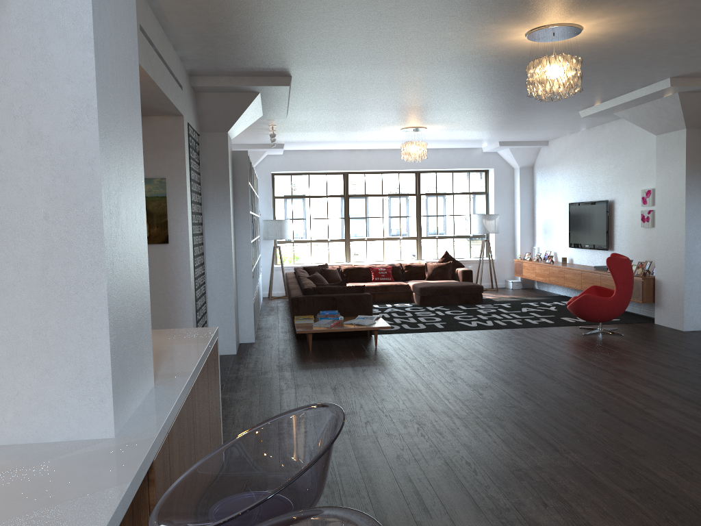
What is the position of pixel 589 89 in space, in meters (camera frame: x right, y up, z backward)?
(2.84, 2.06, -7.21)

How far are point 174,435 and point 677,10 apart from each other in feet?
15.0

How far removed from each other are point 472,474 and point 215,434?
1503 millimetres

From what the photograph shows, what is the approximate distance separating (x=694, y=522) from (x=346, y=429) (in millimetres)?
2225

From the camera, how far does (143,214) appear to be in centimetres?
233

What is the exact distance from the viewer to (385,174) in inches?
513

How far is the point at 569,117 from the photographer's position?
30.2 feet

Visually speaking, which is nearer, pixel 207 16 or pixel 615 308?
pixel 207 16

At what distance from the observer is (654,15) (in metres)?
4.60

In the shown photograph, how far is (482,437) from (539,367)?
7.02 feet

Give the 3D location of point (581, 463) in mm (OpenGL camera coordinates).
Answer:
(1395, -1209, -3666)

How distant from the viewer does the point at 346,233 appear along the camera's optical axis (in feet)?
42.4

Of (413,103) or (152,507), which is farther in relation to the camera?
(413,103)

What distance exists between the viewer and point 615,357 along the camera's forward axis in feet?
20.9

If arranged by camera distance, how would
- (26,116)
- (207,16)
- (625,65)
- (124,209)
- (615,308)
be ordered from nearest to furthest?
(26,116) < (124,209) < (207,16) < (625,65) < (615,308)

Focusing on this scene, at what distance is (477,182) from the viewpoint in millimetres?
13294

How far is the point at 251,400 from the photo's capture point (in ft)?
16.9

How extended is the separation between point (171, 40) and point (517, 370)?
14.2ft

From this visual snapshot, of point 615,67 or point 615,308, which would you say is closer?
point 615,67

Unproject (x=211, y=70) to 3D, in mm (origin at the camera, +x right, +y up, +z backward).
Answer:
(-1353, 1864, -5894)

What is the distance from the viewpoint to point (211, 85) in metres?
6.14

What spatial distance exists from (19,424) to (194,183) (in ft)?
14.9

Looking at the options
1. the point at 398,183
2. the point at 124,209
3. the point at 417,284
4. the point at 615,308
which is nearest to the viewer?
the point at 124,209
